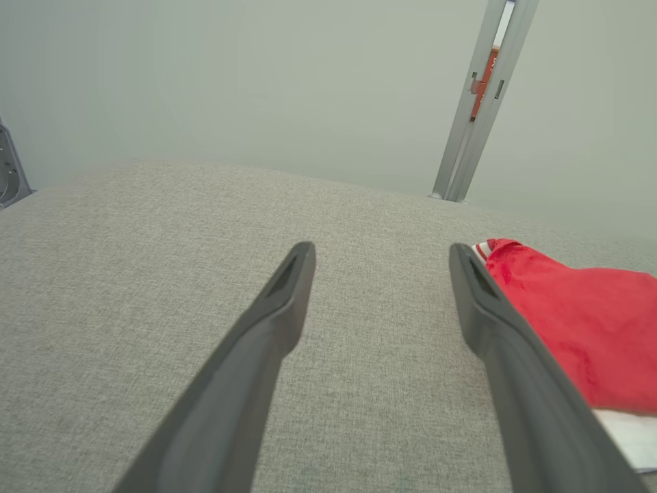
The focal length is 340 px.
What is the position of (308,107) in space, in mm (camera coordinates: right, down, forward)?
(-39, -281, 670)

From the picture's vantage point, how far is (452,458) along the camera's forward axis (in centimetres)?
17.1

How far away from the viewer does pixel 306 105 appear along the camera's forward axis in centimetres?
66.8

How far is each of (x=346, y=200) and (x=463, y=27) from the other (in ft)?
1.427

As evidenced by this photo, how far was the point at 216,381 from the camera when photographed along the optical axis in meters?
0.065

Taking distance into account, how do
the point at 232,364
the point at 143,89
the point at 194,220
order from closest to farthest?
the point at 232,364
the point at 194,220
the point at 143,89

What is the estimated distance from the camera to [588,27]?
50.9 cm

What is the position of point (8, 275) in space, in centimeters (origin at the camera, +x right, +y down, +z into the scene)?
(-22.7, 2.1, 25.5)

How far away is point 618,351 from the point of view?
188 millimetres

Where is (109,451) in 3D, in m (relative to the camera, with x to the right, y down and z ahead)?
(-0.104, 0.098, 0.169)

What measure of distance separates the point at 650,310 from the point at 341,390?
228 mm

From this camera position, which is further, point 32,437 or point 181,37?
point 181,37

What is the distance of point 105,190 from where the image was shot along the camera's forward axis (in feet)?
1.191

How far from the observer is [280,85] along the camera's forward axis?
0.654 m

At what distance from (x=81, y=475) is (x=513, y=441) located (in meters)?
0.191

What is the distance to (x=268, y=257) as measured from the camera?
28.4 cm

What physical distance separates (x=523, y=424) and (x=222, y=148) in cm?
77.7

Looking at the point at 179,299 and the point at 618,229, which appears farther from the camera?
the point at 618,229

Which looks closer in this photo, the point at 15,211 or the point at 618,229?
the point at 15,211

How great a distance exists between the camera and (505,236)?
35.7 cm

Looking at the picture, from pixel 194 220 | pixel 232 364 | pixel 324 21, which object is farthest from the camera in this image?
pixel 324 21

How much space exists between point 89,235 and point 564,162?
80.1 cm

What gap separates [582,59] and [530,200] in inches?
11.62
